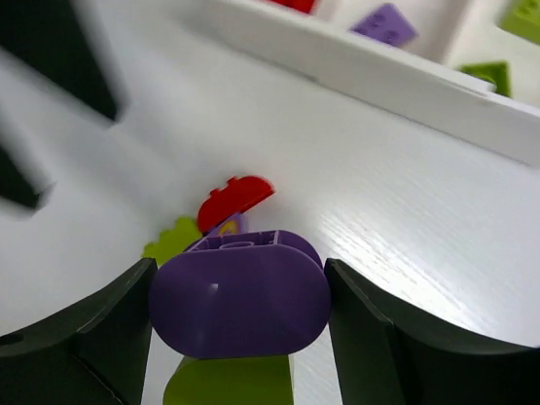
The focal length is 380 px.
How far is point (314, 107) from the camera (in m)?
0.307
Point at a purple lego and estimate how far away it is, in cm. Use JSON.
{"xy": [242, 294], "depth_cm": 12.1}
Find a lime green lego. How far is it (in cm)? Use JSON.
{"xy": [229, 386], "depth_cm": 13.1}
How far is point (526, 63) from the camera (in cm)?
28.5
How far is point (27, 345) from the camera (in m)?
0.069
